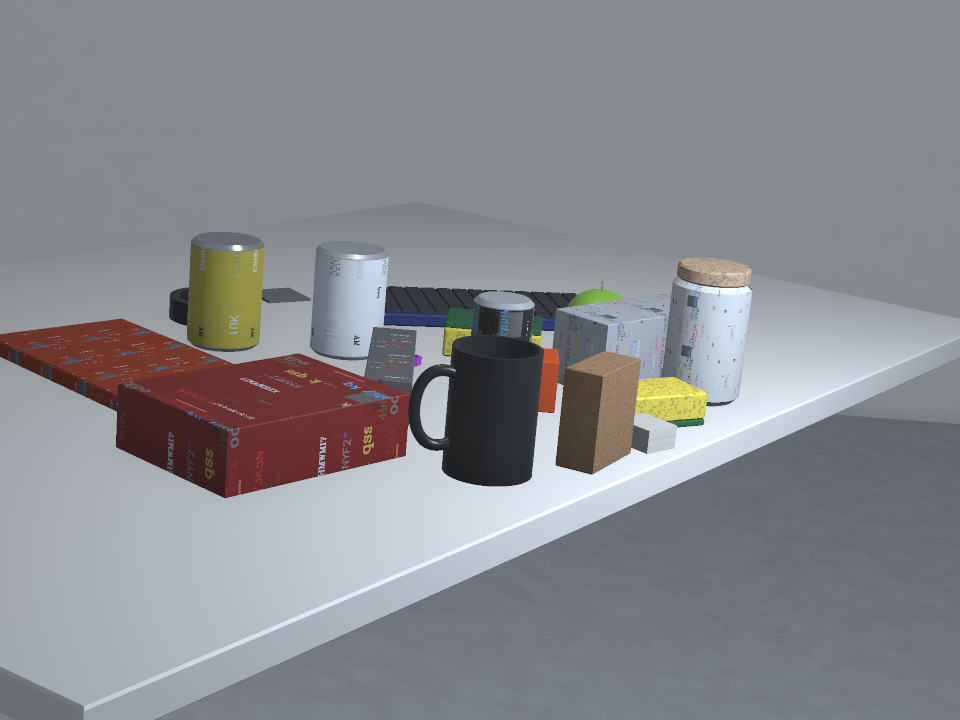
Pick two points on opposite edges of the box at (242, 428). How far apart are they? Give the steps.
True size ≈ 24.1 cm
Endpoints: (121, 449), (408, 401)
Apparent size = √((408 - 121)² + (449 - 401)²) = 291 px
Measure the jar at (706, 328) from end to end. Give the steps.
True size ≈ 12.8 cm
Endpoints: (699, 388), (715, 259)
Apparent size = √((715 - 699)² + (388 - 259)²) = 130 px
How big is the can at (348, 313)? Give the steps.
True size ≈ 12.2 cm
Endpoints: (345, 359), (353, 241)
Apparent size = √((353 - 345)² + (359 - 241)²) = 118 px
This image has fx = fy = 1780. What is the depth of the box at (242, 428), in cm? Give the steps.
Distance from the camera = focal length · true size / apparent size = 1780 · 24.1 / 291 = 147.4 cm
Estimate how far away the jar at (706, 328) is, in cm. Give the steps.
Distance from the camera = focal length · true size / apparent size = 1780 · 12.8 / 130 = 175.3 cm
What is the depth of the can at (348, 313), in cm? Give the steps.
Distance from the camera = focal length · true size / apparent size = 1780 · 12.2 / 118 = 184.0 cm
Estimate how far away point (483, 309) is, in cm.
153.0
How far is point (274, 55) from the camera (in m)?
4.786
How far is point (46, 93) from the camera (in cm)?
480.2
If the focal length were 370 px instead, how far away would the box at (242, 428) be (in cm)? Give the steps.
Distance from the camera = focal length · true size / apparent size = 370 · 24.1 / 291 = 30.6 cm
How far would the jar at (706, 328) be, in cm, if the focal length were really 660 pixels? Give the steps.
Distance from the camera = focal length · true size / apparent size = 660 · 12.8 / 130 = 65.0 cm
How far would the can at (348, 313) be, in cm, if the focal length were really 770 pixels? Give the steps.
Distance from the camera = focal length · true size / apparent size = 770 · 12.2 / 118 = 79.6 cm
